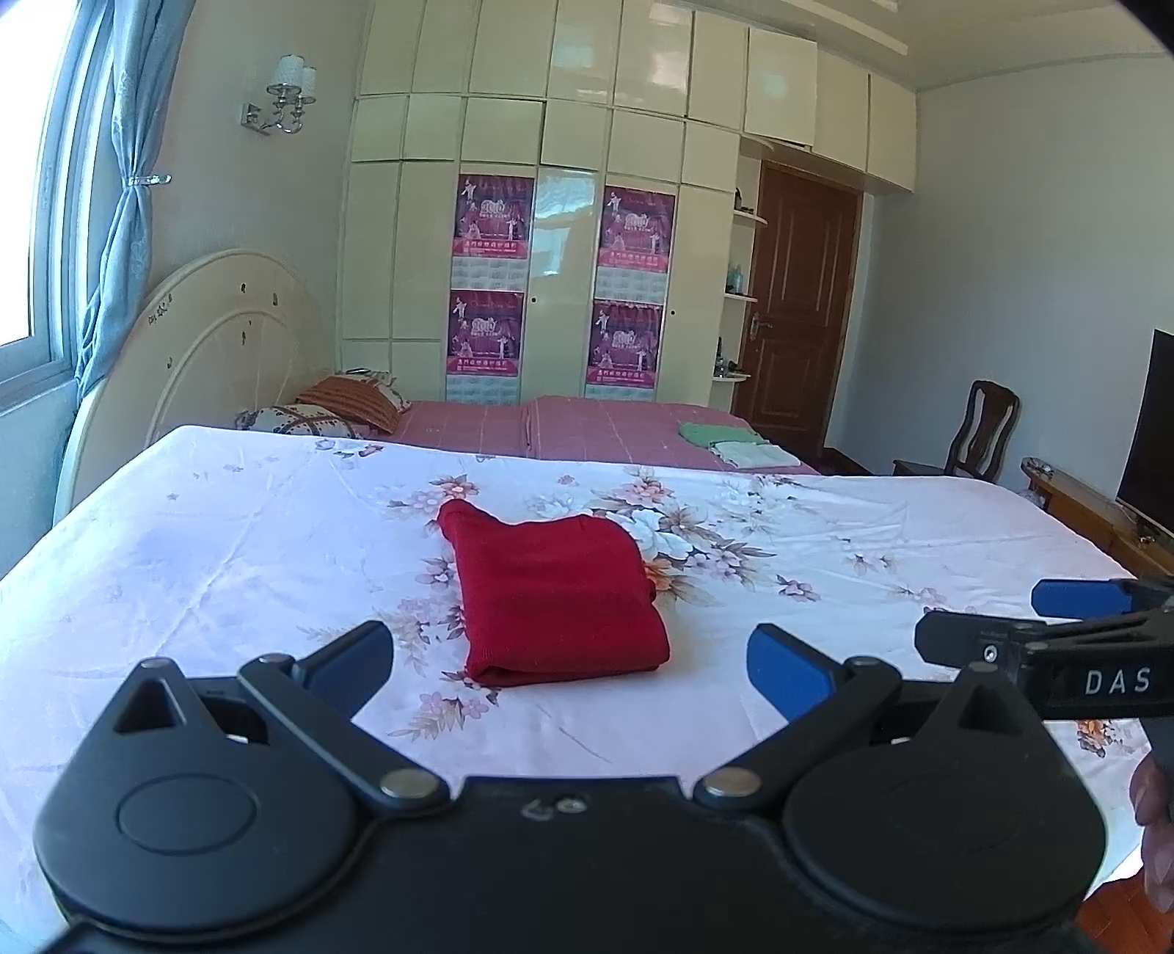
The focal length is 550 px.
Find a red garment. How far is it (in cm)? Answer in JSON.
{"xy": [558, 596], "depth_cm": 45.8}
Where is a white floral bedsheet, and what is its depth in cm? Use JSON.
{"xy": [221, 573], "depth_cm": 48.5}
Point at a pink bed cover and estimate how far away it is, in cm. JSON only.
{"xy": [588, 426], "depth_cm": 196.3}
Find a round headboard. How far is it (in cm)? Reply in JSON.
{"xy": [191, 368], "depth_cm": 112.0}
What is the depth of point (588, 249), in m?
2.552
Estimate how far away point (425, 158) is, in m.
2.227
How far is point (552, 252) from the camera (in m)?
2.538
